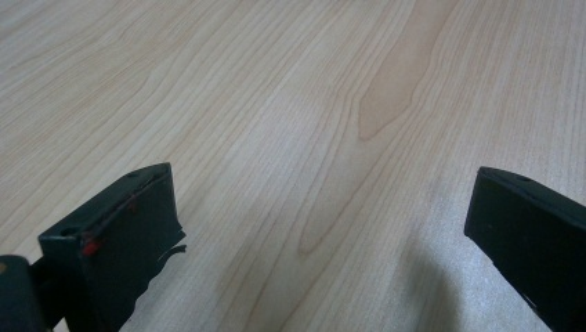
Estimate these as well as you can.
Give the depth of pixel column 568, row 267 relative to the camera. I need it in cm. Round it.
6
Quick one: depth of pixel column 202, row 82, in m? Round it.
0.17
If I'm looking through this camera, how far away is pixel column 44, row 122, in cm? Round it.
16
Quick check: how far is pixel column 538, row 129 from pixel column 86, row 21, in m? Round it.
0.29
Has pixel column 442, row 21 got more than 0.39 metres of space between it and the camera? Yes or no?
no
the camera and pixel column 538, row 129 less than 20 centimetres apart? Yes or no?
yes
